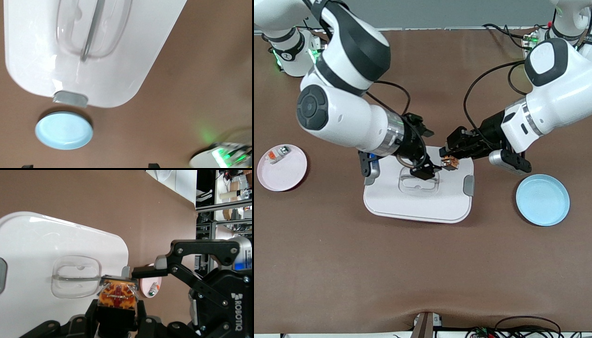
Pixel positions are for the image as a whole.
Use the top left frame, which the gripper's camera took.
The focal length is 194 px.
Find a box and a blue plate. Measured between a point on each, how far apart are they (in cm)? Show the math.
Box: pixel (44, 51), depth ~ 30.6 cm
Blue plate: pixel (64, 131), depth ~ 66.2 cm
Difference across the image ~ 19.3 cm
Depth difference = 66.2 - 30.6 = 35.6 cm
Straight-line distance = sqrt(difference across the image**2 + depth difference**2) = sqrt(19.3**2 + 35.6**2) = 40.5 cm
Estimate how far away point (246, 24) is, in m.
0.454
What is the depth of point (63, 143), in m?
0.703
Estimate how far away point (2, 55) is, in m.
0.472
